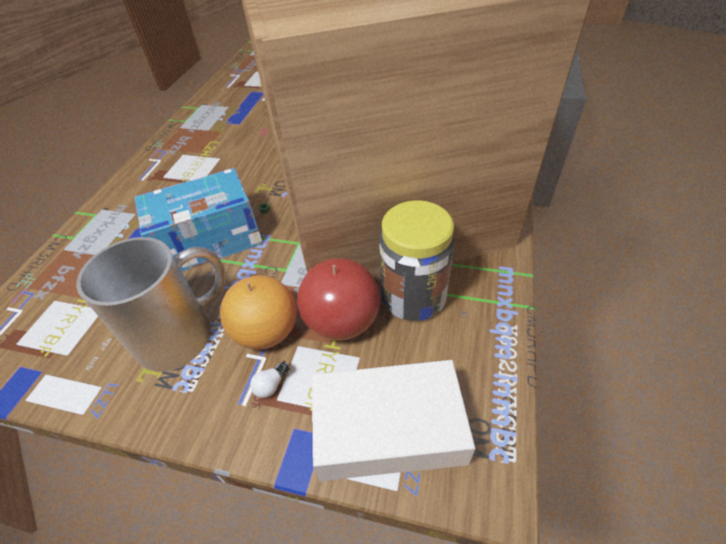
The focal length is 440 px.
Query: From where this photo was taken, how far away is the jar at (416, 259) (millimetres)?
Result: Around 367 millimeters.
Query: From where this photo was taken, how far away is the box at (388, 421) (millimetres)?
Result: Around 329 millimeters.
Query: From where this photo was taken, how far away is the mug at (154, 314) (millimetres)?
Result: Around 356 millimeters.
